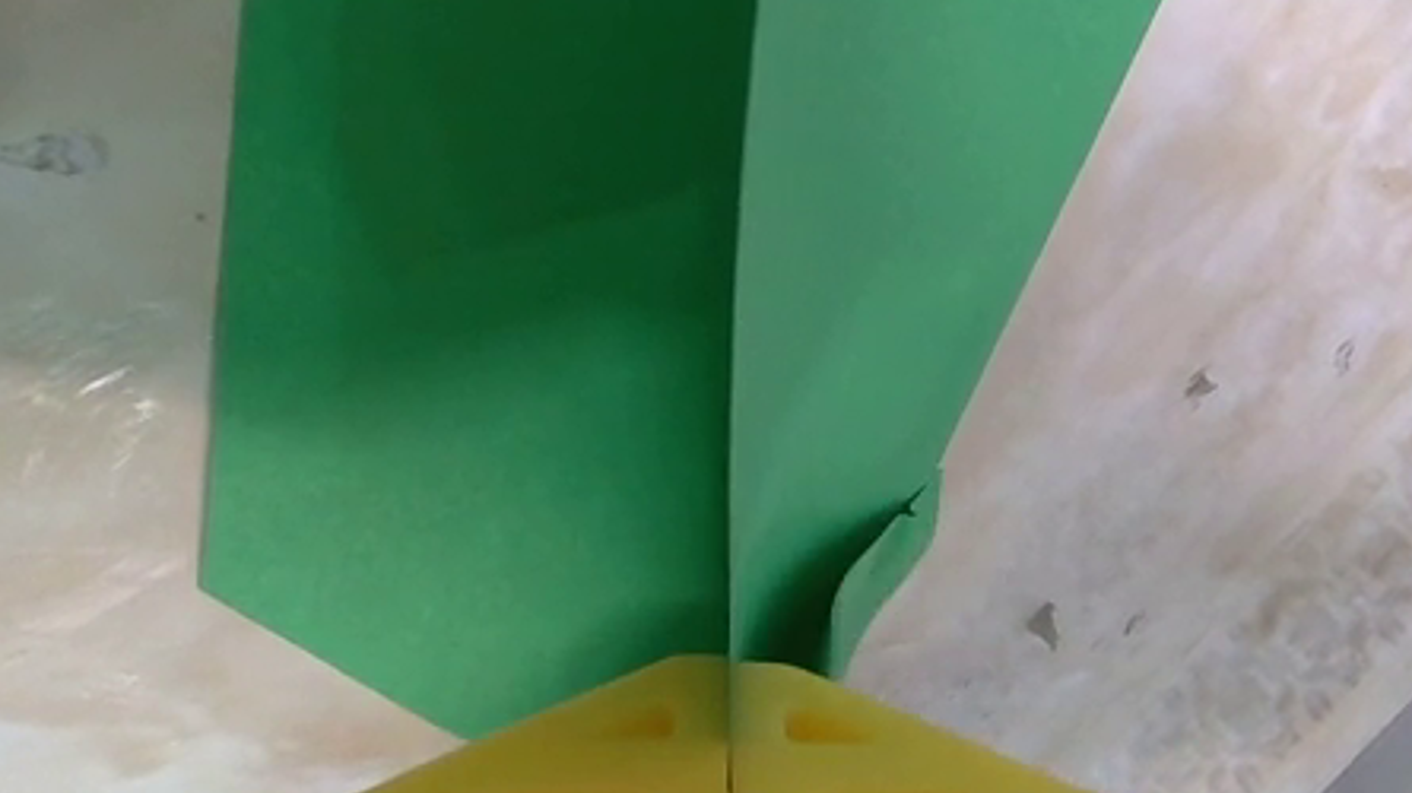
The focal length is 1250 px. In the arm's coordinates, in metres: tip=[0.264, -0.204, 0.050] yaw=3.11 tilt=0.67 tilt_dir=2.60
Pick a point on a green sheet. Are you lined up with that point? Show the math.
Green sheet: at (648, 191)
Spot straight below the gripper: (516, 425)
Error right in the picture: about 0.015 m
Error up in the picture: about 0.020 m
Picture right, in the arm's axes = (cos(yaw), sin(yaw)) = (cos(3.11), sin(3.11)) = (-1.000, 0.032)
Picture up, in the arm's axes = (-sin(yaw), cos(yaw)) = (-0.032, -1.000)
Move = error right * picture right + error up * picture up = 0.015 * (-1.000, 0.032) + 0.020 * (-0.032, -1.000) = (-0.016, -0.020) m
Target = tip + move = (0.264, -0.204) + (-0.016, -0.020) = (0.248, -0.224) m
Length of the move = sqrt((-0.016)^2 + (-0.020)^2) = 0.026 m
Lined up (within 0.02 m)? 0.026 >= 0.02, so no
